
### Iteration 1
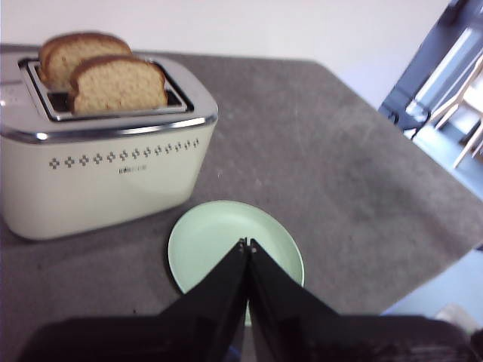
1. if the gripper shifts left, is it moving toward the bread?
Yes.
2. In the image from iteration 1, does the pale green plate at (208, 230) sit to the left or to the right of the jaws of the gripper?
left
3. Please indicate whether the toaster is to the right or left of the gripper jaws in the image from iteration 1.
left

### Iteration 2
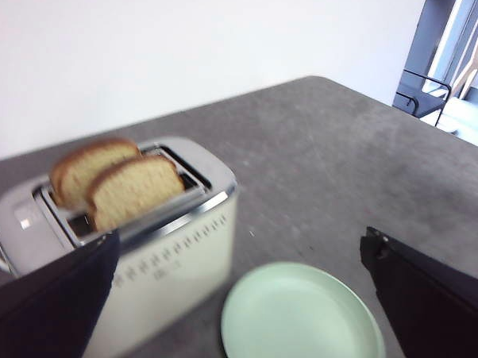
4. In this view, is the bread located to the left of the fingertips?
Yes.
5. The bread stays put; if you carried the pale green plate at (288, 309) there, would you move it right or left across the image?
left
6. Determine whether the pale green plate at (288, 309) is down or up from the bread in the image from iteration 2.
down
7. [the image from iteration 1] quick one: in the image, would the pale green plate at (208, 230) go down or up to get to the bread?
up
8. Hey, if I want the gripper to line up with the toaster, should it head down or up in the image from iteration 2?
down
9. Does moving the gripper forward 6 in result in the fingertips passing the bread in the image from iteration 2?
No.
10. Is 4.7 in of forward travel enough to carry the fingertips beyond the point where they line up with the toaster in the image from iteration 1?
No.
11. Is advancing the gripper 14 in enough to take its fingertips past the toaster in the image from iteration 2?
Yes.
